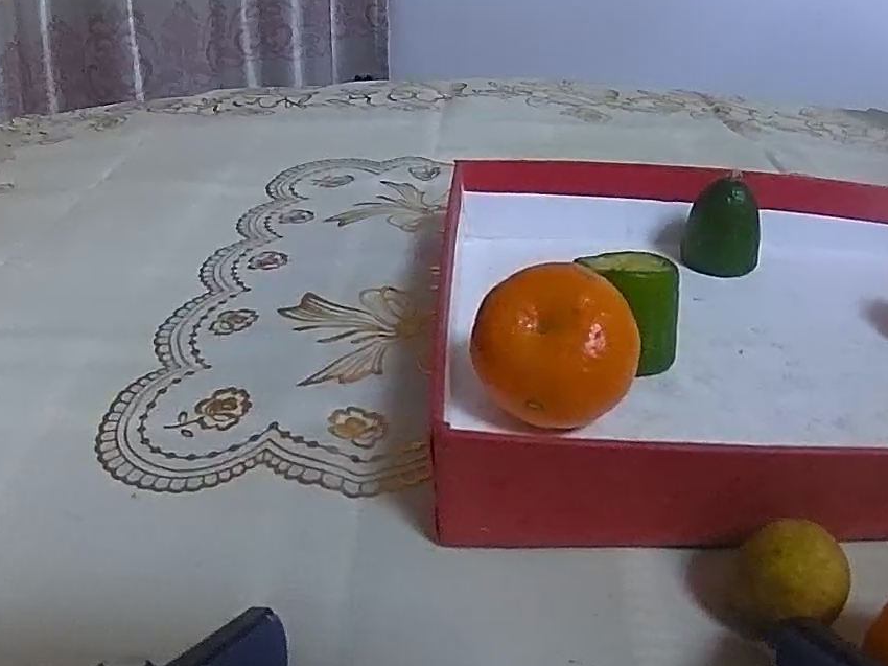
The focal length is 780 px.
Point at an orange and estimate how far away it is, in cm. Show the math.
Location: (553, 345)
Edge pixels: (513, 274), (599, 416)
Apparent size = sqrt((599 - 513)**2 + (416 - 274)**2) = 166 px
Real size ~ 4.3 cm
Depth = focal length * real size / apparent size = 780 * 4.3 / 166 = 20.2 cm
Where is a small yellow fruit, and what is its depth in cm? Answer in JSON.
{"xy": [791, 567], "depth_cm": 15.2}
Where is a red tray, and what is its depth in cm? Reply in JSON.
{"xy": [802, 402], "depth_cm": 23.3}
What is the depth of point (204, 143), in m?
0.437
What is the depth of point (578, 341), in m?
0.195
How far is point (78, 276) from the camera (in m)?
0.289
